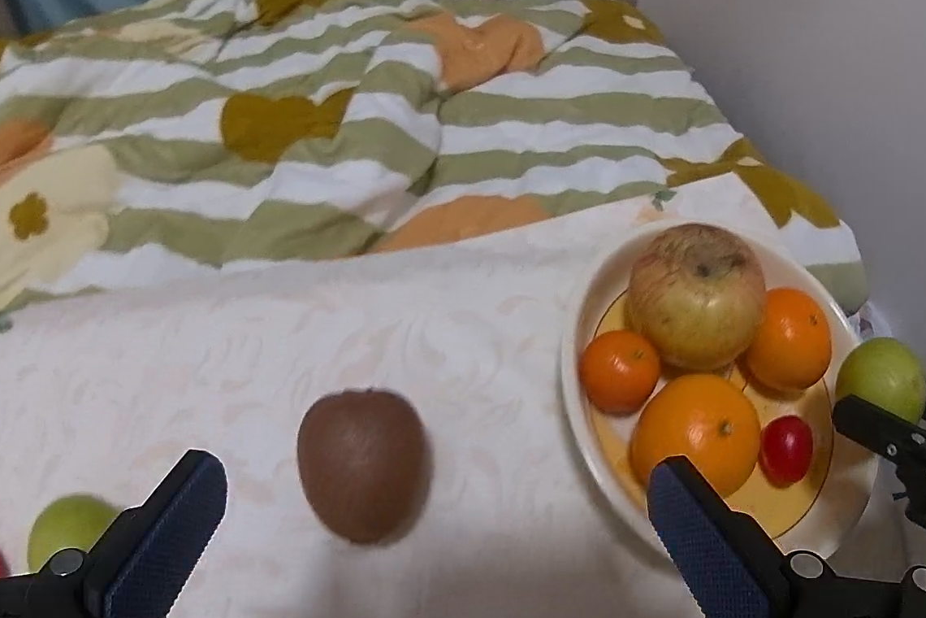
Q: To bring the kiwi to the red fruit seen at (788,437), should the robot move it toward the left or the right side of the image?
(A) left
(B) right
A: (B)
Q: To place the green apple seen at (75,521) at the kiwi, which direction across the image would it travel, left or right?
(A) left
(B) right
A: (B)
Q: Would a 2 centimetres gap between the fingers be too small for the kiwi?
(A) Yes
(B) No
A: (A)
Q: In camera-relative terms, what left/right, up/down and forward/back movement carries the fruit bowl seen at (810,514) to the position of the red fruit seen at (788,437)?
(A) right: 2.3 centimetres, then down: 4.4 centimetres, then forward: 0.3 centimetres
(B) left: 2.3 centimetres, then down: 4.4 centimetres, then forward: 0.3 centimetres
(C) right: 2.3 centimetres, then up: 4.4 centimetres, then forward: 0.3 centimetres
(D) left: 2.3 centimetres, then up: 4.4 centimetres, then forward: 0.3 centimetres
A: (D)
